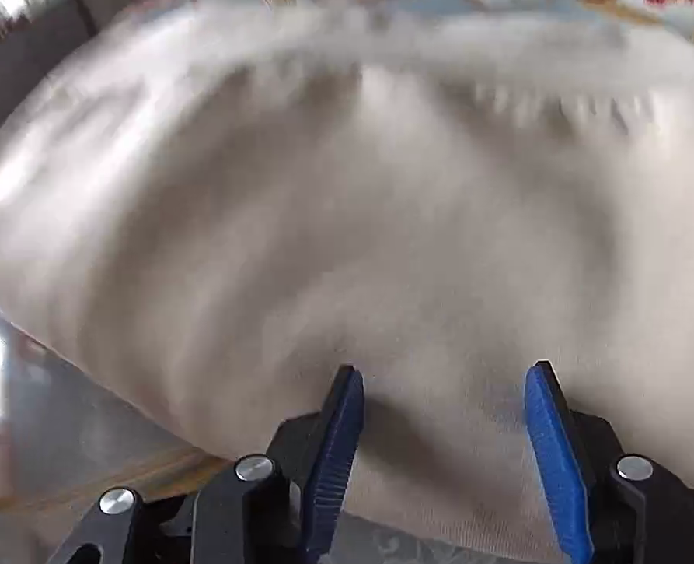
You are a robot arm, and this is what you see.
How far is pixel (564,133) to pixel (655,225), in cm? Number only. 5.7
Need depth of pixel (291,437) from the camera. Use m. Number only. 0.094
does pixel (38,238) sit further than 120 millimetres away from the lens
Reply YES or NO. YES.
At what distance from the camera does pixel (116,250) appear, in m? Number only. 0.163
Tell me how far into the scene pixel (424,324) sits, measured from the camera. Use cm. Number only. 13.9
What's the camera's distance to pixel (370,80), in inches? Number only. 7.8
